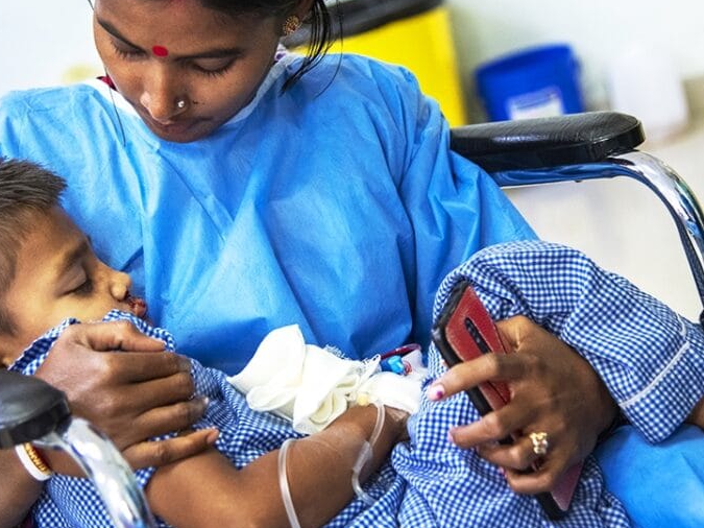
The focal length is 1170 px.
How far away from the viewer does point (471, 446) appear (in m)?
1.01

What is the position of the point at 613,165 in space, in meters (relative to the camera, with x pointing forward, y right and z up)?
(1.26, 0.28, 0.11)

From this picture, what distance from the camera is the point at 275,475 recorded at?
102 cm

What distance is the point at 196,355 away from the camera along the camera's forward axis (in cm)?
127

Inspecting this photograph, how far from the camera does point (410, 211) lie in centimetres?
141

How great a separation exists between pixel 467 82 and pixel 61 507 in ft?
9.52

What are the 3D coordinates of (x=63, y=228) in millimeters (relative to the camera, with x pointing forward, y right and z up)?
(1207, -299, 37)

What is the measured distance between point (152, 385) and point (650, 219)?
7.10ft

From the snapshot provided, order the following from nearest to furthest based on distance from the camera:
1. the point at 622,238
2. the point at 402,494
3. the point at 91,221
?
the point at 402,494
the point at 91,221
the point at 622,238

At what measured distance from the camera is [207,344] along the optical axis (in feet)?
4.16

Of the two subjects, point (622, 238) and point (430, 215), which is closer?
point (430, 215)

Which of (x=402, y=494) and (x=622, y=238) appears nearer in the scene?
(x=402, y=494)

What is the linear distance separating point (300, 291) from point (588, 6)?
2.63m

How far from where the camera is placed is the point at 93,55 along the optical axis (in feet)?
11.8

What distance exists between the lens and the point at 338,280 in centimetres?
133

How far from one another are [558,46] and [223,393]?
108 inches

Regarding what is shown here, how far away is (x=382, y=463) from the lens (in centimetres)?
113

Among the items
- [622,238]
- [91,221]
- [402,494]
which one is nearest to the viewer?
[402,494]

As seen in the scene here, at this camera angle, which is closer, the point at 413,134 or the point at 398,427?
the point at 398,427

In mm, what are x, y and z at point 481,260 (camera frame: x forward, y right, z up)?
(1098, 121, 3)

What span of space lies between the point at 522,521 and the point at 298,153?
0.55 meters

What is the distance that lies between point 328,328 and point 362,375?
0.41ft

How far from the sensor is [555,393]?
41.3 inches
